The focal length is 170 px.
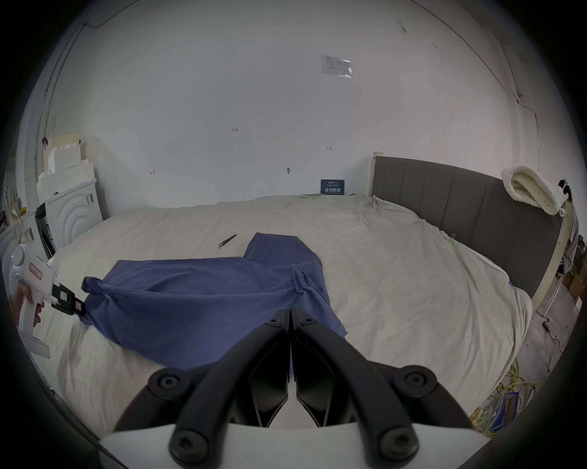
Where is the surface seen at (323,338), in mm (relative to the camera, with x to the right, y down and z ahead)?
(14, 47, 70)

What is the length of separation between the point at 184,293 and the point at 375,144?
53.71 inches

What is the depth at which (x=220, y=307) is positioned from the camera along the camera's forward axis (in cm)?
29.0

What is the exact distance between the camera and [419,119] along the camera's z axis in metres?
0.981

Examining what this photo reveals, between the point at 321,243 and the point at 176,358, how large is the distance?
46.6 cm

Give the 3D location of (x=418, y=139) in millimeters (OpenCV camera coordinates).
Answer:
(1037, -792, 1062)

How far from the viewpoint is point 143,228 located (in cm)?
64.8

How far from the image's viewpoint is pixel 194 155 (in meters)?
0.939

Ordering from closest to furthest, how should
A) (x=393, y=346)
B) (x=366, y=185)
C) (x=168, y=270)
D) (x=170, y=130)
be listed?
(x=393, y=346), (x=168, y=270), (x=170, y=130), (x=366, y=185)

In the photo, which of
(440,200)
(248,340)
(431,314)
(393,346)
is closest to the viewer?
(248,340)

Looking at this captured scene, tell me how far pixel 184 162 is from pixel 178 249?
30.76 inches

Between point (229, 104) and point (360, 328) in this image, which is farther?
point (229, 104)

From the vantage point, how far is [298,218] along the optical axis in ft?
2.382

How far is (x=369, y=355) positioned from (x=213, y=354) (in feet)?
0.798

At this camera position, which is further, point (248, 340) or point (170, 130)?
point (170, 130)

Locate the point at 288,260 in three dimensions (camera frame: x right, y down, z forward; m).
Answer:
(-0.012, 0.065, 0.432)

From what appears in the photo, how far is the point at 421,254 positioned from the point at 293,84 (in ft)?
3.808

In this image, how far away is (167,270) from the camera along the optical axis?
375 millimetres

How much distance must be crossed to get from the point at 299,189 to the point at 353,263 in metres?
0.816

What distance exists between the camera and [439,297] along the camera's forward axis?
0.293m

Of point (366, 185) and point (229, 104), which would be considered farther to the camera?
point (366, 185)

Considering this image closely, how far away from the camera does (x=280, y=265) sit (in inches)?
16.45

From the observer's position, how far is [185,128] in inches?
33.50
